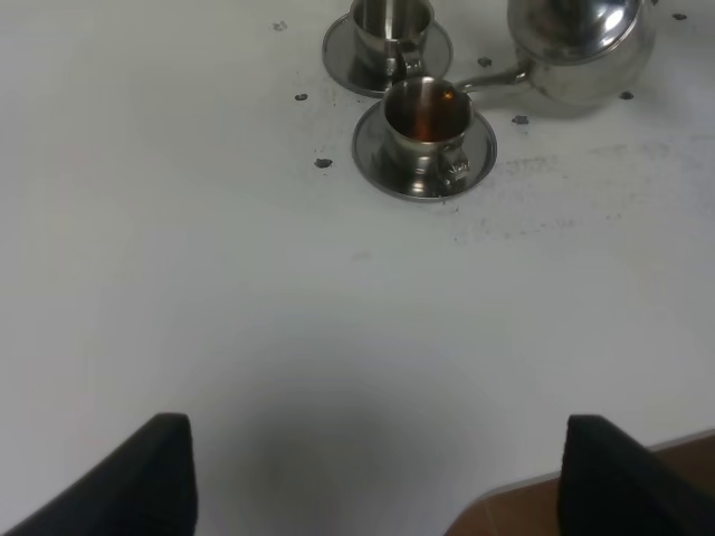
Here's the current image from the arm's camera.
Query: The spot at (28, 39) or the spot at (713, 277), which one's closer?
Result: The spot at (713, 277)
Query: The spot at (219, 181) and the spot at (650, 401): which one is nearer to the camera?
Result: The spot at (650, 401)
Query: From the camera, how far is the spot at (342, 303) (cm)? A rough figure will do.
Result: 38 cm
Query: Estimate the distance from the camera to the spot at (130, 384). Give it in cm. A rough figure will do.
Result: 35 cm
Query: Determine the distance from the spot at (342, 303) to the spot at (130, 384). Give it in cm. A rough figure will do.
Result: 12 cm
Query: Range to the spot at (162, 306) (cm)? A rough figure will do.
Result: 38 cm
